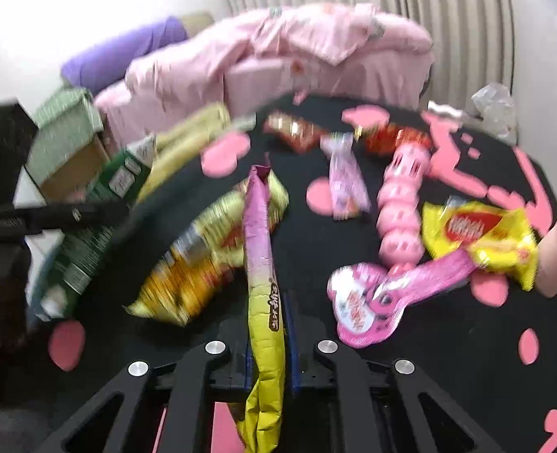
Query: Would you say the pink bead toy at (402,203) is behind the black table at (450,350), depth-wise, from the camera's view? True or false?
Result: True.
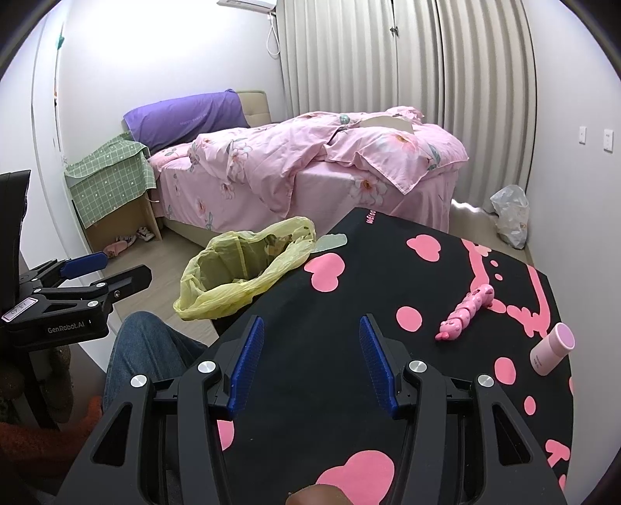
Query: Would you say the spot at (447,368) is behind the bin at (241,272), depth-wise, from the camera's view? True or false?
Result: False.
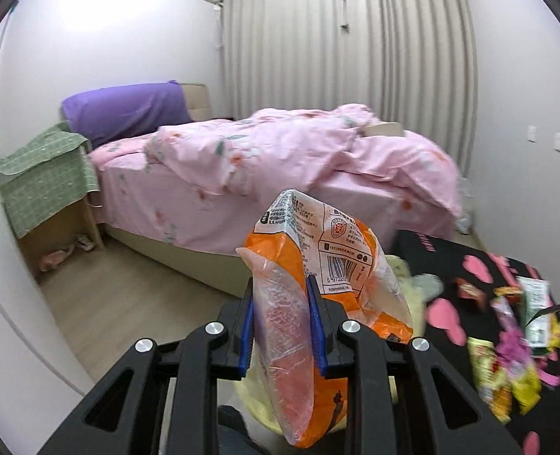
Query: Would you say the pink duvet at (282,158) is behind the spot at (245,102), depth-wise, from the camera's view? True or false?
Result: False.
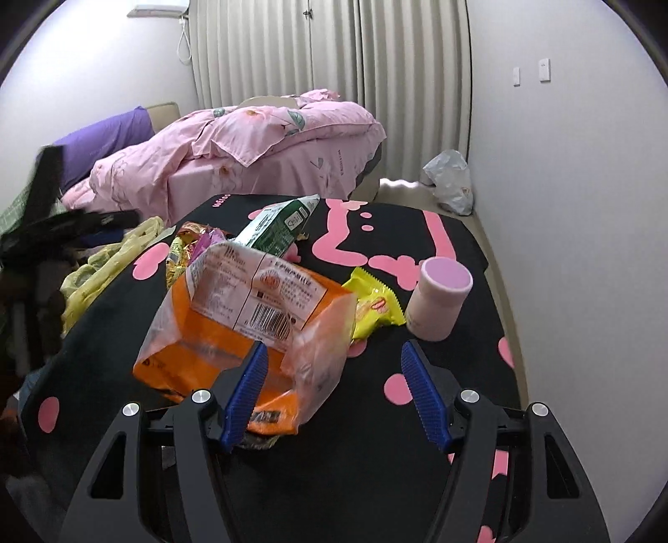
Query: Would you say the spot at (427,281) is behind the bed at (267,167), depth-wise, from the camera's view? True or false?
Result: False.
